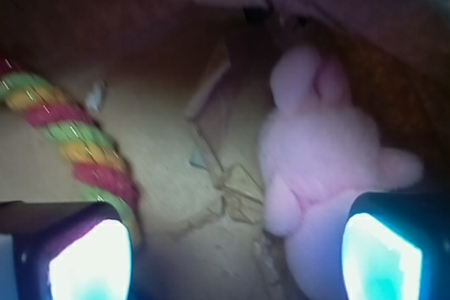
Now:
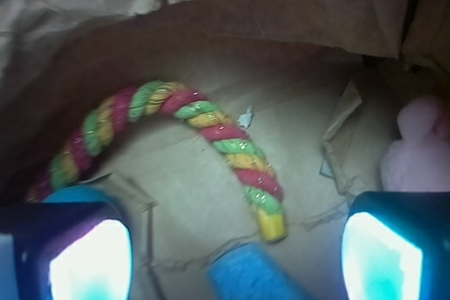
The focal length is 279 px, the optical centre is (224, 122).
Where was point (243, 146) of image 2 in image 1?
[74, 132]
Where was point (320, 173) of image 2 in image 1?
[191, 162]
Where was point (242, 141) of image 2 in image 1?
[74, 127]
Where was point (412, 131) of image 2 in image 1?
[285, 97]
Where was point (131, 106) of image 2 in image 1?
out of view
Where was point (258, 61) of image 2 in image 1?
[109, 21]
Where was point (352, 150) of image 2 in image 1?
[230, 129]
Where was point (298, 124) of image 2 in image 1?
[164, 100]
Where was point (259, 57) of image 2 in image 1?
[110, 16]
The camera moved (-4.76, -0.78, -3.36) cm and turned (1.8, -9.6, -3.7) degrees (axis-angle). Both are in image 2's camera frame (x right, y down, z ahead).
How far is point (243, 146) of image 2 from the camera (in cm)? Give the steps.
Match in image 1: (74, 132)
Lens distortion: small
Without the rotation = (74, 132) rotated by (-1.8, 9.6, 3.7) degrees = (129, 132)
Parallax in x = 129 - 243 = -114 px
Pixels from centre = 129 - 224 = -95 px
Depth = (focal length · move right - pixels from centre · move ahead) / parallax = (279 · (-4.76) - (-95) · (-3.36)) / (-114) = (-1328.04 - 319.2) / (-114) = -1647.24 / (-114) = 14.4 cm
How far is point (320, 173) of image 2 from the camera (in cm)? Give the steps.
Match in image 1: (191, 162)
Lens distortion: small
Without the rotation = (191, 162) rotated by (-1.8, 9.6, 3.7) degrees = (235, 170)
Parallax in x = 235 - 320 = -85 px
Pixels from centre = 235 - 224 = 11 px
Depth = (focal length · move right - pixels from centre · move ahead) / parallax = (279 · (-4.76) - 11 · (-3.36)) / (-85) = (-1328.04 - (-36.96)) / (-85) = -1291.08 / (-85) = 15.2 cm
